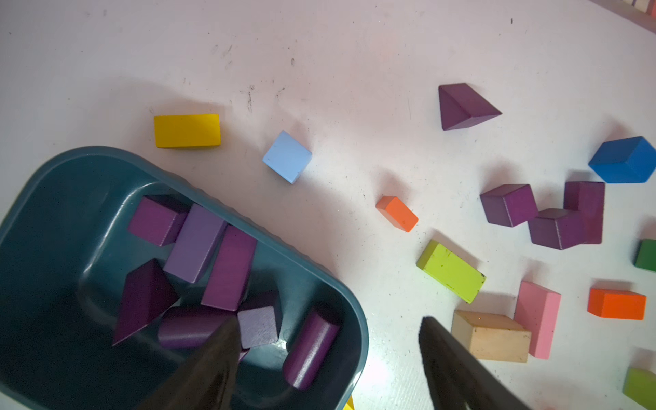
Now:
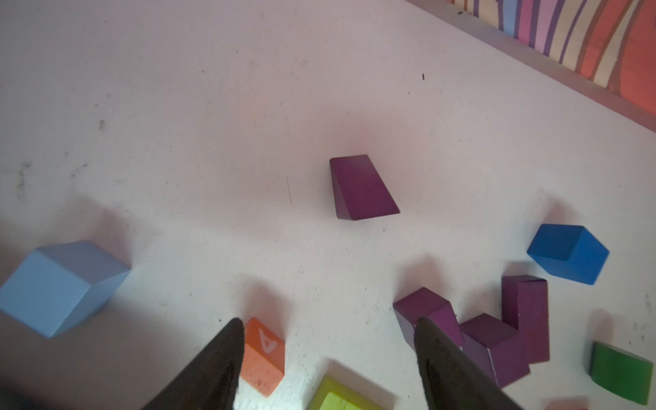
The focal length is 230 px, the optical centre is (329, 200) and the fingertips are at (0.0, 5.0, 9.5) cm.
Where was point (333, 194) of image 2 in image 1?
[440, 112]
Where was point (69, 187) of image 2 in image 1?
[275, 103]
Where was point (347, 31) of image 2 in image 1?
out of view
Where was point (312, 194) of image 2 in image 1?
[425, 112]
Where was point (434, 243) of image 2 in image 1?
[513, 153]
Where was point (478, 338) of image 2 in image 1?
[547, 217]
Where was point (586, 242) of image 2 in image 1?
[642, 148]
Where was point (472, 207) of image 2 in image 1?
[545, 126]
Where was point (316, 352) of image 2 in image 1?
[425, 223]
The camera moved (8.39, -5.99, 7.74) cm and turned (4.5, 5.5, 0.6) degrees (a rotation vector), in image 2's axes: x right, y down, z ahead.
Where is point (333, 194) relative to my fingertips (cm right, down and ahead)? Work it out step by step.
Match in image 1: (440, 112)
Lens distortion: small
With the camera's turn undone = (440, 112) rotated by (-4.5, -5.5, -0.6) degrees = (411, 134)
Shift in x = 411 - 333 = 78 px
Pixels from centre = 411 - 329 = 82 px
Depth = (focal length * move right - pixels from centre * move ahead) / shift = (230 * 8.39 - 82 * 7.74) / 78 = (1929.7 - 634.68) / 78 = 1295.02 / 78 = 16.6 cm
Right of the camera = (x - centre x) * depth / focal length = (333 - 329) * 16.6 / 230 = 0.3 cm
Down from the camera = (y - centre y) * depth / focal length = (194 - 200) * 16.6 / 230 = -0.4 cm
Offset = (right, down, depth) - fingertips = (0.3, -0.4, 16.6) - (0.0, 5.0, 9.5) = (0.3, -5.4, 7.1) cm
If I closed now, would that point be between the fingertips? no
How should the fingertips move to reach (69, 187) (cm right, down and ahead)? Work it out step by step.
Match in image 1: (275, 103)
Lens distortion: small
With the camera's turn undone = (275, 103) rotated by (-4.5, -5.5, -0.6) degrees = (252, 122)
Shift in x = 252 - 69 = 183 px
Pixels from centre = 252 - 329 = -77 px
Depth = (focal length * move right - pixels from centre * move ahead) / shift = (230 * 8.39 - (-77) * 7.74) / 183 = (1929.7 - (-595.98)) / 183 = 2525.68 / 183 = 13.8 cm
Right of the camera = (x - centre x) * depth / focal length = (69 - 329) * 13.8 / 230 = -15.6 cm
Down from the camera = (y - centre y) * depth / focal length = (187 - 200) * 13.8 / 230 = -0.8 cm
Offset = (right, down, depth) - fingertips = (-15.6, -0.8, 13.8) - (0.0, 5.0, 9.5) = (-15.6, -5.8, 4.3) cm
If I closed now, would that point be between the fingertips? no
